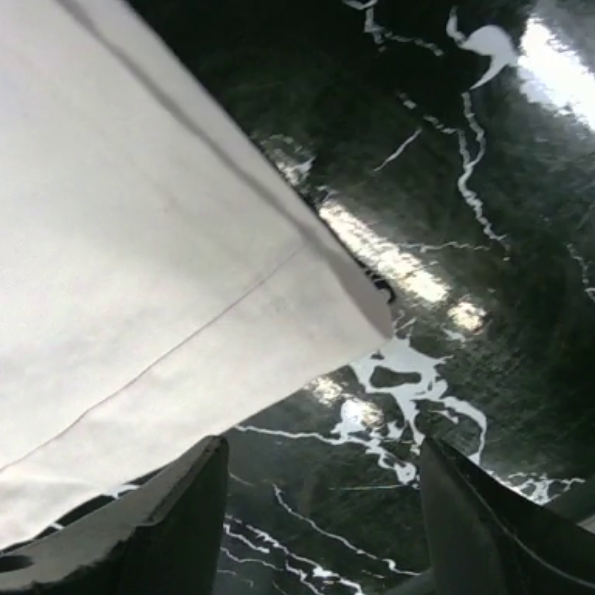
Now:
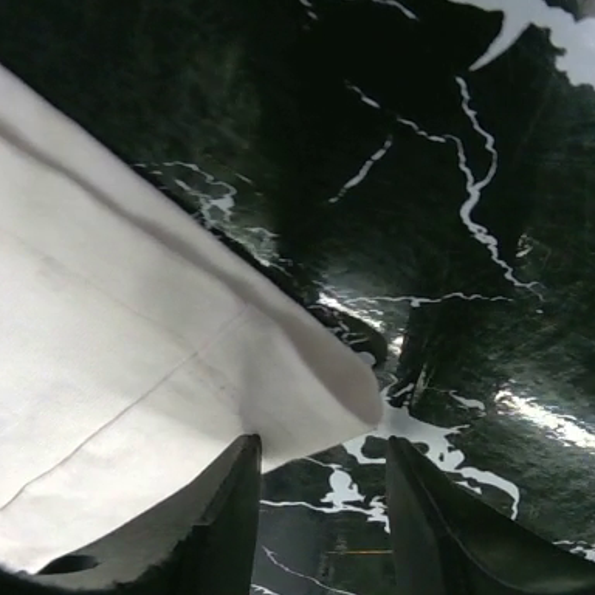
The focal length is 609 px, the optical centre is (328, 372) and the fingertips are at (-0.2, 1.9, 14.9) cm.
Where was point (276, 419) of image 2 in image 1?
[314, 339]
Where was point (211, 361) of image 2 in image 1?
[273, 289]
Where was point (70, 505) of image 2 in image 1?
[121, 432]
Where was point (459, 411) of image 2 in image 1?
[446, 343]
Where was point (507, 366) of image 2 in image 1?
[482, 303]
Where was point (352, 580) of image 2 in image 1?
[344, 521]
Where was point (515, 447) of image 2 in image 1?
[484, 377]
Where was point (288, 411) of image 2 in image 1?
[325, 332]
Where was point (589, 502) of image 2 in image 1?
[538, 432]
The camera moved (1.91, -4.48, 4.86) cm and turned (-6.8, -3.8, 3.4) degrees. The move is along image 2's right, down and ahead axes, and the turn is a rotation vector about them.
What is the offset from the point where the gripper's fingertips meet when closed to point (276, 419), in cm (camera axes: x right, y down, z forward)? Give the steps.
Same point in image 1: (314, 339)
Lens distortion: small
Corrected for the turn = (314, 339) rotated by (6.8, 3.8, -3.4) degrees = (350, 265)
Parallax in y = 265 - 419 = -154 px
Pixels from centre = 265 - 372 = -107 px
Depth = (focal length * move down - pixels from centre * move ahead) / parallax = (609 * (-4.48) - (-107) * 4.86) / (-154) = (-2728.32 - (-520.02)) / (-154) = -2208.3 / (-154) = 14.3 cm
Right of the camera = (x - centre x) * depth / focal length = (276 - 328) * 14.3 / 609 = -1.2 cm
Down from the camera = (y - centre y) * depth / focal length = (419 - 372) * 14.3 / 609 = 1.1 cm
From the fingertips = (right, down, depth) - fingertips = (-1.2, 1.1, 14.3) - (-0.2, 1.9, 14.9) = (-1.0, -0.8, -0.6) cm
Between the fingers? yes
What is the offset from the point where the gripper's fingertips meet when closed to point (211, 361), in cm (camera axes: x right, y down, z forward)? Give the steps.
Same point in image 1: (273, 289)
Lens distortion: small
Corrected for the turn = (273, 289) rotated by (6.8, 3.8, -3.4) degrees = (306, 217)
Parallax in y = 217 - 361 = -144 px
Pixels from centre = 217 - 372 = -155 px
Depth = (focal length * move down - pixels from centre * move ahead) / parallax = (609 * (-4.48) - (-155) * 4.86) / (-144) = (-2728.32 - (-753.3)) / (-144) = -1975.02 / (-144) = 13.7 cm
Right of the camera = (x - centre x) * depth / focal length = (211 - 328) * 13.7 / 609 = -2.6 cm
Down from the camera = (y - centre y) * depth / focal length = (361 - 372) * 13.7 / 609 = -0.2 cm
From the fingertips = (right, down, depth) - fingertips = (-2.6, -0.2, 13.7) - (-0.2, 1.9, 14.9) = (-2.4, -2.1, -1.2) cm
Between the fingers? no
